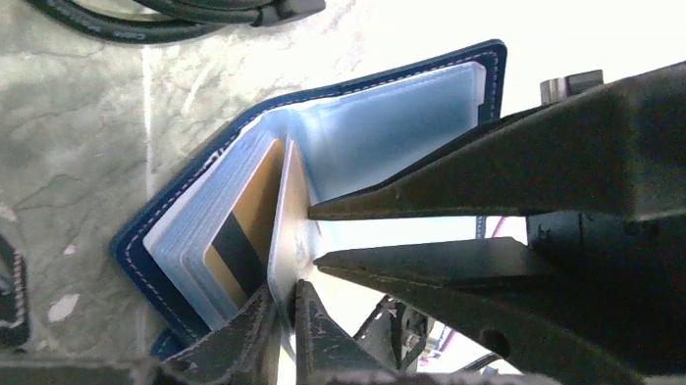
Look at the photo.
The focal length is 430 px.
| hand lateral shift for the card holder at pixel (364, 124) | right: 0.026 meters |
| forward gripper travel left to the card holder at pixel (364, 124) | 0.047 meters |
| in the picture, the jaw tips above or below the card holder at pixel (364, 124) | below |
